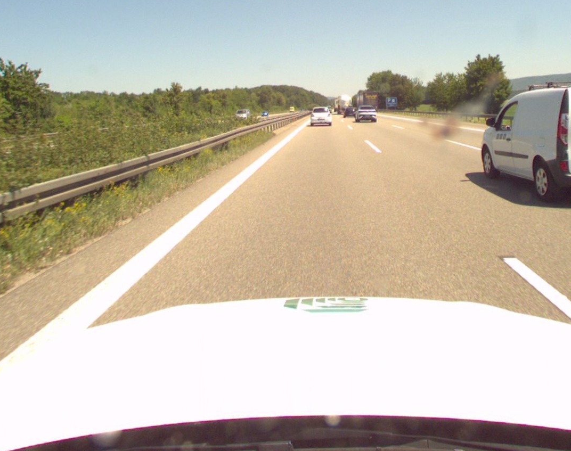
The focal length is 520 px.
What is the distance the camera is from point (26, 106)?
44085 millimetres

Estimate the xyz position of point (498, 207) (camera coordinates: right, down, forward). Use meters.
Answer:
(3.23, -0.27, 7.71)

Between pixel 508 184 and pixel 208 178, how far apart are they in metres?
6.25

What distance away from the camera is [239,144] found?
1864 centimetres

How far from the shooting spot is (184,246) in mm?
6105

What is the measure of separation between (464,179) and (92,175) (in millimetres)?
7045

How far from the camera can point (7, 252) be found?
5.48 metres

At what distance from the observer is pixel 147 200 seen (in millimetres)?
8585

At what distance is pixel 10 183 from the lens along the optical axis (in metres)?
5.98

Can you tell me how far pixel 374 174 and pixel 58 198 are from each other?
674 centimetres

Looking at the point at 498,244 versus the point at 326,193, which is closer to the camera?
the point at 498,244

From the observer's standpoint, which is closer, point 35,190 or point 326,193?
point 35,190

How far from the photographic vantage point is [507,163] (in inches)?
370

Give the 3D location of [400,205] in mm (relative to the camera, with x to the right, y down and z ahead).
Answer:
(1766, -304, 7885)

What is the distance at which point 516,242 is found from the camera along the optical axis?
5.74 meters

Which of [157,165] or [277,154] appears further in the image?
[277,154]

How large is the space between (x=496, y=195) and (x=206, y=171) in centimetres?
672

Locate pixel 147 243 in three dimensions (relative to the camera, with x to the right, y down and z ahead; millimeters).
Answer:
(-1538, 162, 6190)

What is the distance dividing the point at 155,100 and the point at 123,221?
7364cm

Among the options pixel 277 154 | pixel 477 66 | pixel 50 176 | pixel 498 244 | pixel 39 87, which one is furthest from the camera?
pixel 477 66

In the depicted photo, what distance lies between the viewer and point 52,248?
589 cm

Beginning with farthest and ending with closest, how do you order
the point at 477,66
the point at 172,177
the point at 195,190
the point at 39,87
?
1. the point at 477,66
2. the point at 39,87
3. the point at 172,177
4. the point at 195,190

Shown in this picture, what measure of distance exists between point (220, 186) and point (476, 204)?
16.1 ft
